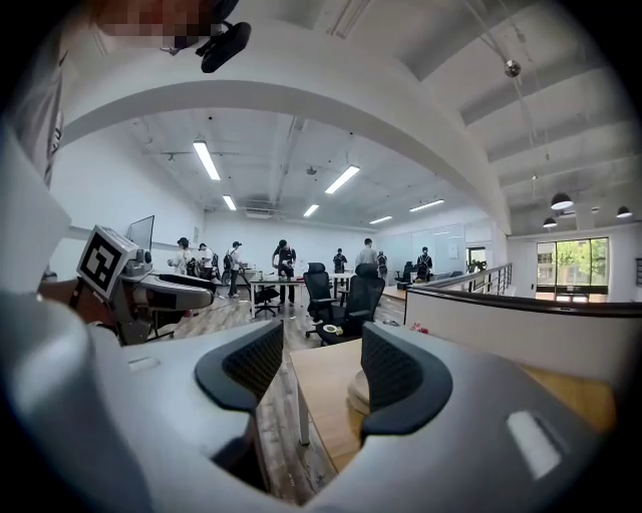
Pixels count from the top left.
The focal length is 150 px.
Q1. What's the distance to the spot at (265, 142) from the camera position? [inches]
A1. Close to 100.3 inches.

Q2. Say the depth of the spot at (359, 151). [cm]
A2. Around 304.8 centimetres.

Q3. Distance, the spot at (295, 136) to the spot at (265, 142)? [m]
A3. I get 0.634 metres.

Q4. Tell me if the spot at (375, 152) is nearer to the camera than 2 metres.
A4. no

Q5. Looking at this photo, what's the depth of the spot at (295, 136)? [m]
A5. Approximately 2.449 metres.

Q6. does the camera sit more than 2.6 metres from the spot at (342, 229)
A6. yes

